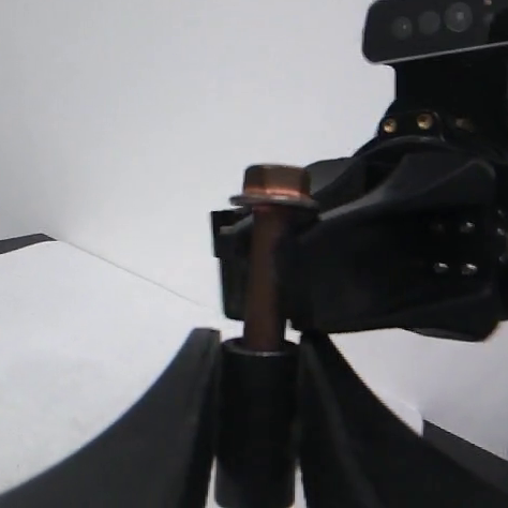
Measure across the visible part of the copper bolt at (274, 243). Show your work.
True size: about 3.8 cm
Edges: (268, 164), (282, 342)
Size in the image = sqrt((282 - 268)^2 + (342 - 164)^2) = 179 px
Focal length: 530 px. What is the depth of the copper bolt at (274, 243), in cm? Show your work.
Depth = focal length * true size / size in the image = 530 * 3.8 / 179 = 11.3 cm
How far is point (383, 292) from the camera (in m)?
0.121
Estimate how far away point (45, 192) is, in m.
0.834
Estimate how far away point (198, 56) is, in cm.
69.4
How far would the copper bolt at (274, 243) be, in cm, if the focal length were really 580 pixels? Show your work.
Depth = focal length * true size / size in the image = 580 * 3.8 / 179 = 12.3 cm
